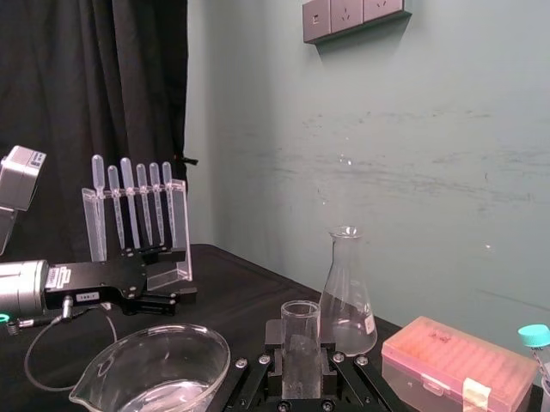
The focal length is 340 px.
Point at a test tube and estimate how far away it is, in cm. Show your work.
Position in the image: (308, 381)
Endpoints: (282, 350), (320, 349)
Size in pixels = √((320 - 282)² + (350 - 349)²) = 38 px
Physical size ≈ 1.7 cm
Distance = focal length · physical size / size in pixels = 340 · 1.7 / 38 = 15.2 cm
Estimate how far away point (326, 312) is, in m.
0.42
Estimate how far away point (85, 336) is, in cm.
46.2
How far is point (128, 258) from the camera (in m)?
0.39
